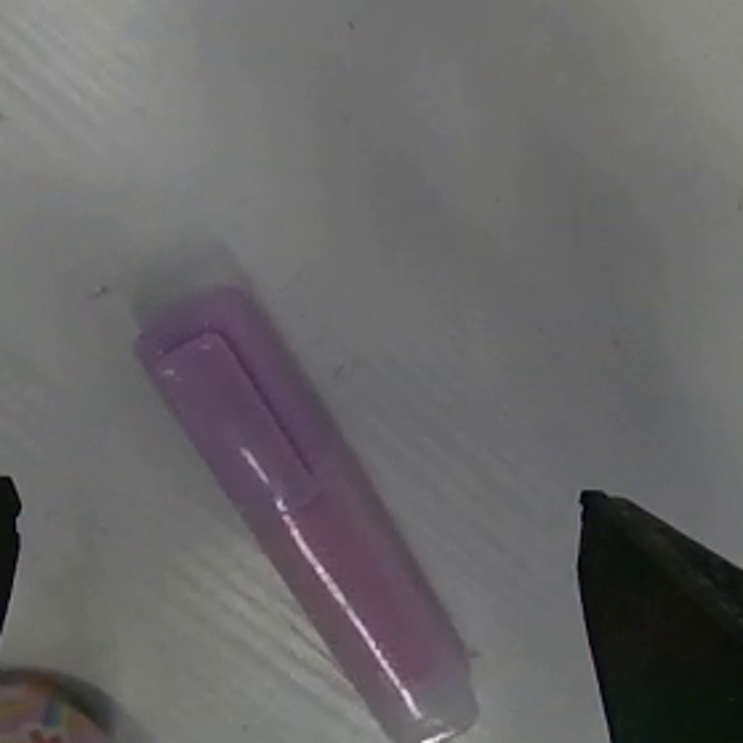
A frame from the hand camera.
the purple highlighter at (339, 579) - width (cm):
2.8
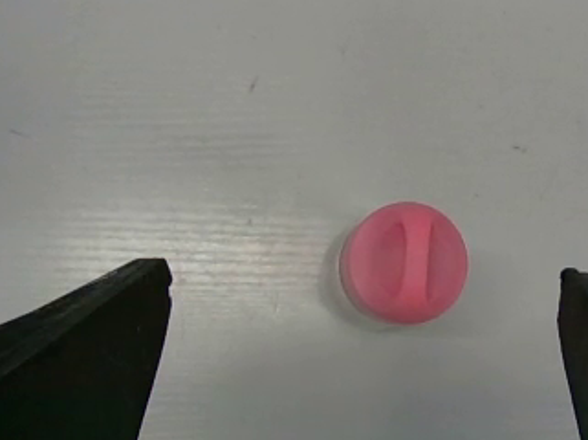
the pink bottle at (405, 263) - width (cm):
4.3
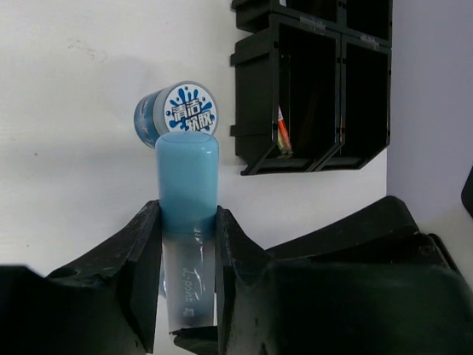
the tray at (314, 61) - width (cm):
12.9
